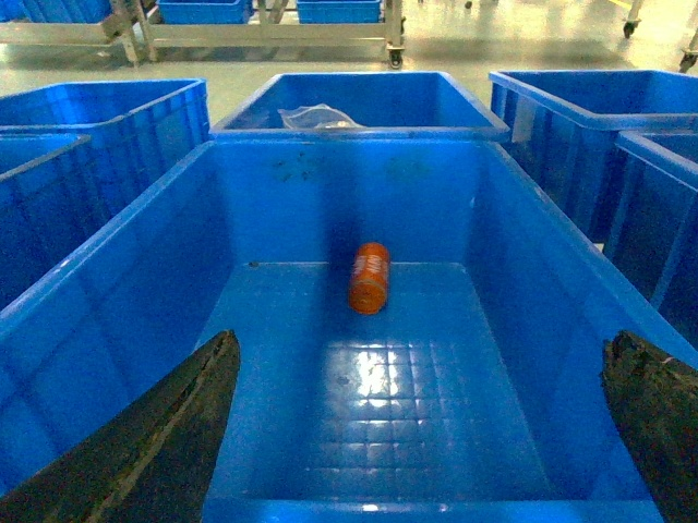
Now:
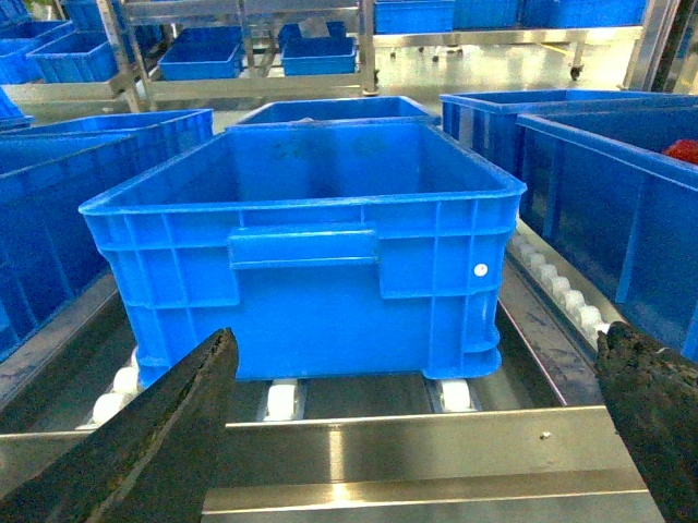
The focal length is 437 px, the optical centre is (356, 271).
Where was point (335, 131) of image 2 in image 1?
[360, 146]
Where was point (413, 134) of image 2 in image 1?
[469, 157]
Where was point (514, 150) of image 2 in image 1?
[603, 177]
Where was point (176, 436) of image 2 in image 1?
on the gripper
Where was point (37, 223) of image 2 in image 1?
out of view
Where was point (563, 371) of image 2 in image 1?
out of view
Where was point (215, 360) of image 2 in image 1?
on the gripper
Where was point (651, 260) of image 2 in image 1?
out of view
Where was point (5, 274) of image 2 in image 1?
out of view
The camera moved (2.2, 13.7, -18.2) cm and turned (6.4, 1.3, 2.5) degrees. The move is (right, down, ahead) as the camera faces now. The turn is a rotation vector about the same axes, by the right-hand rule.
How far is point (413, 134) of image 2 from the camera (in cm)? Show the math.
In image 1: (469, 157)
Lens distortion: small
With the camera's turn undone = (469, 157) rotated by (-6.4, -1.3, -2.5) degrees = (452, 204)
Parallax in y = 204 - 134 = 70 px
Pixels from centre = 204 - 271 = -67 px
Depth = (focal length * move down - pixels from centre * move ahead) / parallax = (437 * 13.7 - (-67) * (-18.2)) / 70 = (5986.9 - 1219.4) / 70 = 4767.5 / 70 = 68.1 cm
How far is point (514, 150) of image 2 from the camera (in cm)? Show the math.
In image 1: (603, 177)
Lens distortion: small
With the camera's turn undone = (603, 177) rotated by (-6.4, -1.3, -2.5) degrees = (583, 218)
Parallax in x = 583 - 514 = 69 px
Pixels from centre = 583 - 356 = 227 px
Depth = (focal length * move right - pixels from centre * move ahead) / parallax = (437 * 2.2 - 227 * (-18.2)) / 69 = (961.4 - (-4131.4)) / 69 = 5092.8 / 69 = 73.8 cm
